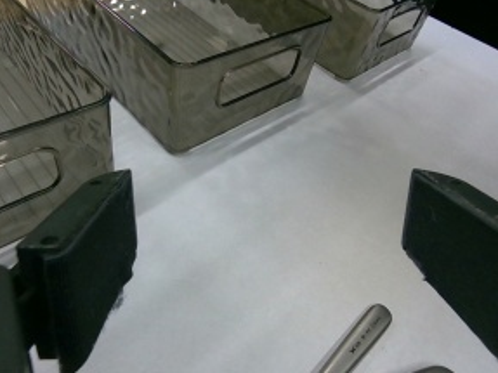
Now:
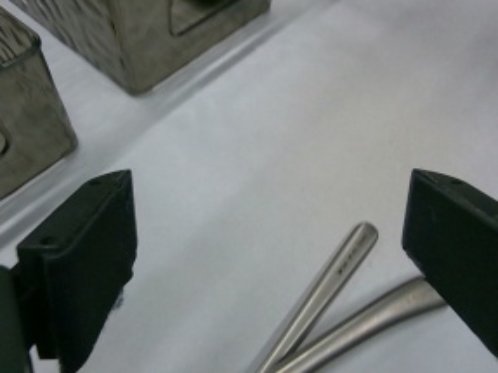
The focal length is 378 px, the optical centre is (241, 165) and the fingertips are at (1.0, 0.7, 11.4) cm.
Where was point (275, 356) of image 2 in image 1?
out of view
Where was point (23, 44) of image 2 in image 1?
[93, 94]
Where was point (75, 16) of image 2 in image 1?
[134, 77]
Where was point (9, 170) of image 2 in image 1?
[49, 205]
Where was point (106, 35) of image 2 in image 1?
[160, 97]
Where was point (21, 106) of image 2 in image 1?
[76, 150]
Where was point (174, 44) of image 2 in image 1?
[216, 113]
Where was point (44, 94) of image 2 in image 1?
[98, 141]
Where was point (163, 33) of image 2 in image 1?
[210, 103]
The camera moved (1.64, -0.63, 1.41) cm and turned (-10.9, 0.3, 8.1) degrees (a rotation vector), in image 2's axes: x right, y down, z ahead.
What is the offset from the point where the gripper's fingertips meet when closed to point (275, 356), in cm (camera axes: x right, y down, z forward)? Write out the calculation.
Same point in image 1: out of view, so can't triangulate
Depth by eye ≈ 17.5 cm
Right of the camera = (x − centre x) × depth ÷ focal length = (275 − 241) × 17.5 ÷ 378 = 1.6 cm
Down from the camera = (y − centre y) × depth ÷ focal length = (356 − 165) × 17.5 ÷ 378 = 8.8 cm
From the fingertips = (right, down, depth) − fingertips = (1.6, 8.8, 17.5) − (1.0, 0.7, 11.4) = (0.6, 8.1, 6.1) cm
Between the fingers? no
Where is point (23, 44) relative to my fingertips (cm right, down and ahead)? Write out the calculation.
Same point in image 1: (93, 94)
Lens distortion: small
With the camera's turn undone = (93, 94) rotated by (10.9, -0.3, -8.1) degrees = (69, 39)
Disparity in x = 69 − 23 = 46 px
Pixels from centre = 69 − 241 = -172 px
Depth = (focal length × move right − pixels from centre × move ahead) ÷ disparity = (378 × 1.64 − (-172) × 1.41) ÷ 46 = (619.92 − (-242.52)) ÷ 46 = 862.44 ÷ 46 = 18.7 cm
Right of the camera = (x − centre x) × depth ÷ focal length = (23 − 241) × 18.7 ÷ 378 = -10.8 cm
Down from the camera = (y − centre y) × depth ÷ focal length = (44 − 165) × 18.7 ÷ 378 = -6.0 cm
From the fingertips = (right, down, depth) − fingertips = (-10.8, -6.0, 18.7) − (1.0, 0.7, 11.4) = (-11.8, -6.7, 7.3) cm
Between the fingers? no
